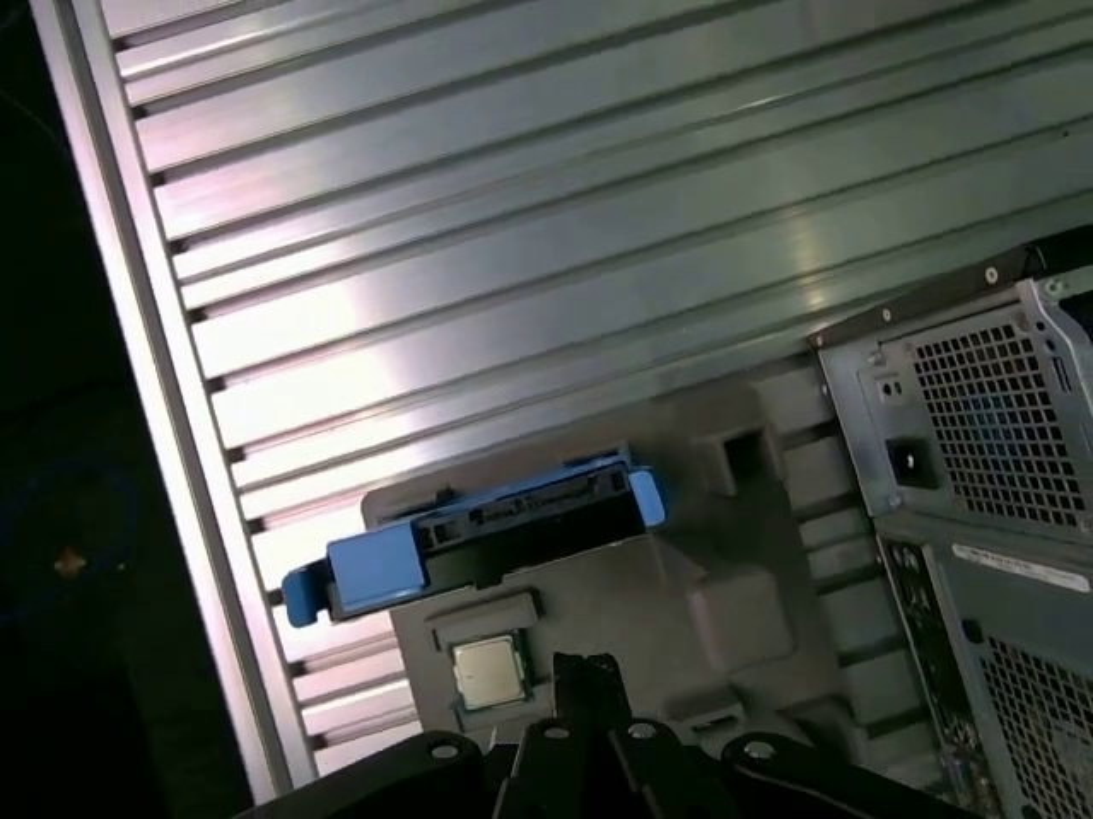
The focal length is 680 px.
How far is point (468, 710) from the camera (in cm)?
34.1
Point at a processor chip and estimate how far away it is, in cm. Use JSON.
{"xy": [487, 664], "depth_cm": 33.8}
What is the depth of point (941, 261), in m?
0.366
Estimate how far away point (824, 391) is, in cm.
35.9
